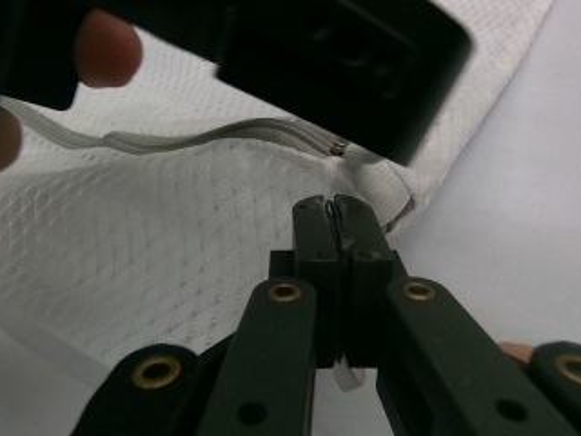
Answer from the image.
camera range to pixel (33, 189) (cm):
17.0
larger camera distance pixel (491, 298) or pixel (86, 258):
pixel (86, 258)
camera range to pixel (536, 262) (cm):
13.3
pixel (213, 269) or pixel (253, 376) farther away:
pixel (213, 269)
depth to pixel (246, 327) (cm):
6.2
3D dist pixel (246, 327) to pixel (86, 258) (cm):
11.3
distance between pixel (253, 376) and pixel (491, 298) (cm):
10.4
